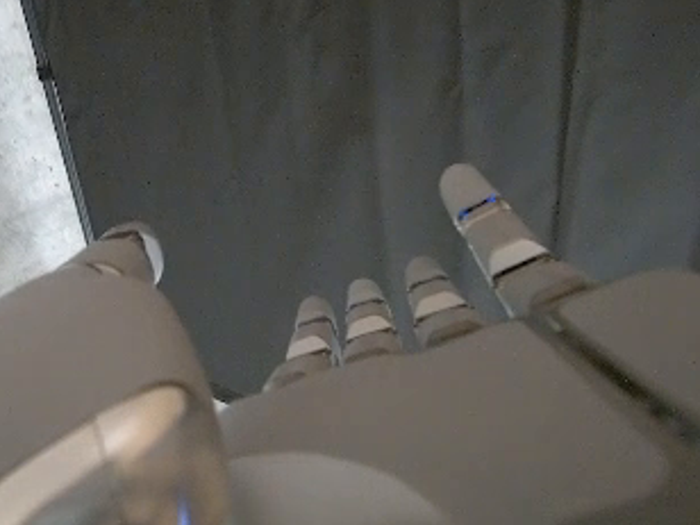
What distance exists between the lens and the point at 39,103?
835 mm

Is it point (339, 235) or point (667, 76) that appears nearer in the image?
point (667, 76)

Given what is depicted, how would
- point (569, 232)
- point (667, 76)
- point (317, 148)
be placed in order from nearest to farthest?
point (667, 76)
point (569, 232)
point (317, 148)

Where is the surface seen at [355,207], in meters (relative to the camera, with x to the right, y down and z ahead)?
(0.000, -0.058, 0.590)

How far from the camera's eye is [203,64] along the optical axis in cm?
60.1

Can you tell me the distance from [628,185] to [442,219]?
149 millimetres

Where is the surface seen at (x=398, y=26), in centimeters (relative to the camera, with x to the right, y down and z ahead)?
(4.1, -20.7, 49.9)

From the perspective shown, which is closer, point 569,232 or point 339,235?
point 569,232

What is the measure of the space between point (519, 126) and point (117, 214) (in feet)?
2.004

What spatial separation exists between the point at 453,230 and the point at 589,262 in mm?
114

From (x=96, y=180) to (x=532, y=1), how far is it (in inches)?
26.02

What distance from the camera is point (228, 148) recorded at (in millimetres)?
633

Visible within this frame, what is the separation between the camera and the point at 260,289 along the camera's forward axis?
0.705 meters

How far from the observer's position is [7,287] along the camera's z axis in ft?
2.717

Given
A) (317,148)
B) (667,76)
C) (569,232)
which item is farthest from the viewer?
(317,148)

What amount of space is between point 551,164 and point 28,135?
846 millimetres

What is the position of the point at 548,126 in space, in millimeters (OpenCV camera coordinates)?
(160, -109, 487)

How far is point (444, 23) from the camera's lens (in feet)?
1.590

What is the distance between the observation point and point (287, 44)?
0.547 m

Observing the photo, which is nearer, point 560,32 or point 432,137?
point 560,32

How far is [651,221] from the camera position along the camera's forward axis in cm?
48.8

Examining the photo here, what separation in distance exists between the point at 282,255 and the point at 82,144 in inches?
16.06

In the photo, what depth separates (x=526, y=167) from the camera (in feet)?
1.657
